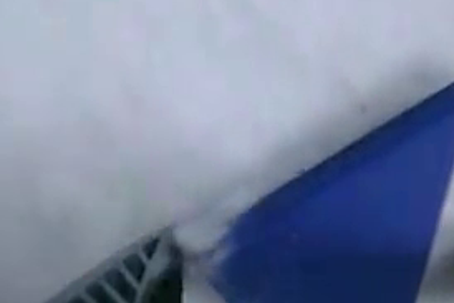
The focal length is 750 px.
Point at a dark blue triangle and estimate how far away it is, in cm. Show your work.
Location: (318, 270)
Edges: (235, 222), (421, 277)
Size in pixels = √((421 - 235)² + (277 - 222)²) = 194 px
Physical size ≈ 3.1 cm
Depth = focal length × physical size / size in pixels = 750 × 3.1 / 194 = 12.0 cm
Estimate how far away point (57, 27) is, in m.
0.111
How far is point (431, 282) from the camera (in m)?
0.132
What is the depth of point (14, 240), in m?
0.126
